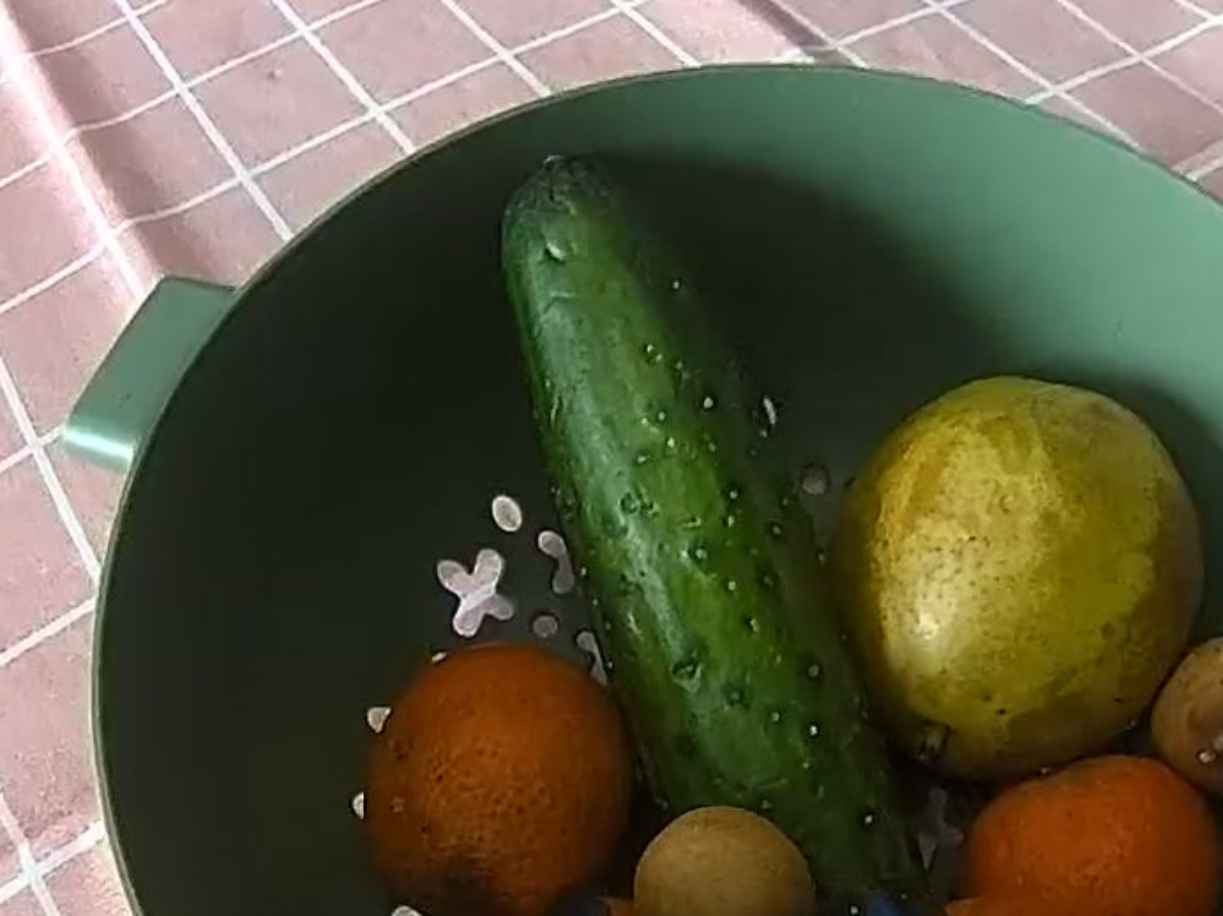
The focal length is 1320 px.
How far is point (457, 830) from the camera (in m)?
0.188
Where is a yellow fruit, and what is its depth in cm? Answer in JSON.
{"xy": [724, 890], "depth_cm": 17.3}
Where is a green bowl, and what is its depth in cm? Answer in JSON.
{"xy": [322, 436], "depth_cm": 20.2}
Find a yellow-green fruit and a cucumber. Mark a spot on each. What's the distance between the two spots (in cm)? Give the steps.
Yellow-green fruit: pixel (1017, 540), depth ≈ 19.5 cm
Cucumber: pixel (694, 548), depth ≈ 19.3 cm
Gap across the image ≈ 4.8 cm
Depth gap = 19.5 - 19.3 = 0.2 cm
Distance = √(gap across the image² + depth gap²) = √(4.8² + 0.2²) = 4.8 cm
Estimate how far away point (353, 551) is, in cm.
21.5
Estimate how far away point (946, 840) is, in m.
0.217
